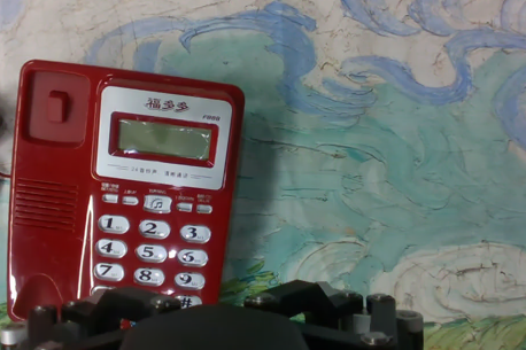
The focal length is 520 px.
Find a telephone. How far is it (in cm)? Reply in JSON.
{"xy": [124, 161], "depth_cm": 36.2}
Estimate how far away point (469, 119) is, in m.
0.420
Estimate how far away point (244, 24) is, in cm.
41.7
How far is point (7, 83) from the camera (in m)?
0.412
